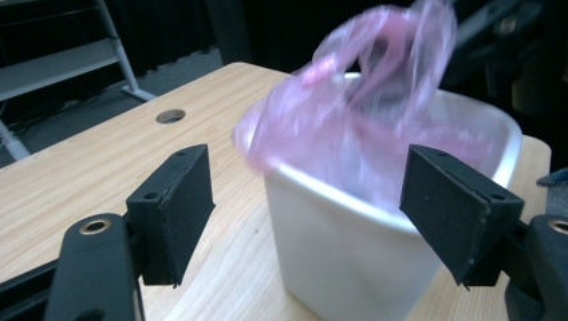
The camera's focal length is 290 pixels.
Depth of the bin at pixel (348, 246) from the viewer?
About 14.4 cm from the camera.

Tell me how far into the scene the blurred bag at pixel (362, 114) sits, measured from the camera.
It's roughly 14.2 cm from the lens.

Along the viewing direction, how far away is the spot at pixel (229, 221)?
31.2 cm from the camera.

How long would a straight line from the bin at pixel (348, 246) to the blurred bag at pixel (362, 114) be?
Best guess: 6.6 cm.

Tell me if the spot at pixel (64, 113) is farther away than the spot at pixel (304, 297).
Yes.

